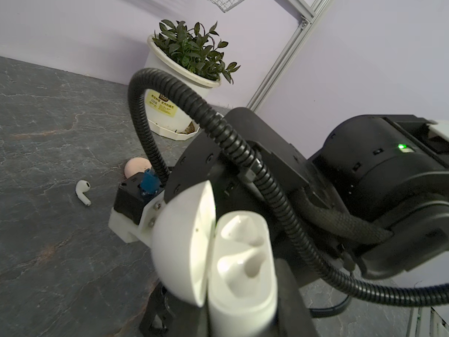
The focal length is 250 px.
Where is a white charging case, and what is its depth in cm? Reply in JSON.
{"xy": [242, 263], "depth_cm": 7.2}
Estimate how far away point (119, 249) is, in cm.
29.6
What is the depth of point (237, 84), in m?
0.880
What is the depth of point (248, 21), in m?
0.738
